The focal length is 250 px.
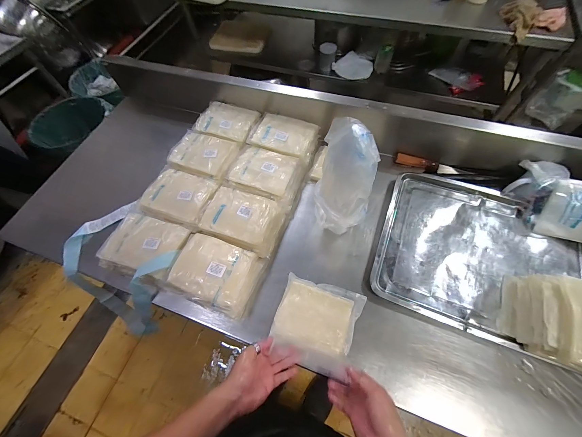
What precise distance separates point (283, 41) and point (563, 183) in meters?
2.067

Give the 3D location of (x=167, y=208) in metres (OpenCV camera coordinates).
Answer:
(-0.344, -0.028, 0.686)

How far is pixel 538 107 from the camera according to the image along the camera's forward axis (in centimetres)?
141.5

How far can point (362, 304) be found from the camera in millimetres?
591

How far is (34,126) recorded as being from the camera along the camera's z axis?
1.650 meters

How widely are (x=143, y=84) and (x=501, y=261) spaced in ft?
4.665

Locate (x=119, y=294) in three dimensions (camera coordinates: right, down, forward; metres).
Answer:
(-0.549, 0.243, 0.790)

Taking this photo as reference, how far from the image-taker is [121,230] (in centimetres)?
65.1

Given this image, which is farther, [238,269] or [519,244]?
[519,244]

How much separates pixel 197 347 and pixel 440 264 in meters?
1.325

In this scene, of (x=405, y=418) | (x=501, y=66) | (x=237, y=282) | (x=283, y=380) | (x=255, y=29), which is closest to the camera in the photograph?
(x=283, y=380)

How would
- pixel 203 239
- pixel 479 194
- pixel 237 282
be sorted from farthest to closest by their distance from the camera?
pixel 479 194, pixel 203 239, pixel 237 282

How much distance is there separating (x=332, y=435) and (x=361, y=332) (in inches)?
31.99

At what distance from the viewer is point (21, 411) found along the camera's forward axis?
1.374 metres

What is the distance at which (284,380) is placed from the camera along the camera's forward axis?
50.1cm

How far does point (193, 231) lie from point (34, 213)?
0.672m

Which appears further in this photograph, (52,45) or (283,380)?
(52,45)

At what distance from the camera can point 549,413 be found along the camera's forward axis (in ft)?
1.632

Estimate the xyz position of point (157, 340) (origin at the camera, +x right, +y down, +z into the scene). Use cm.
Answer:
(-76.6, 69.6, 141.5)

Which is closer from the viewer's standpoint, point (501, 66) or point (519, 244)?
point (519, 244)

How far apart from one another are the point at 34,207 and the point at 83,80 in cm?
175.1

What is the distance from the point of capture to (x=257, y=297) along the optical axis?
639mm

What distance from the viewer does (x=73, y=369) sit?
142.0cm
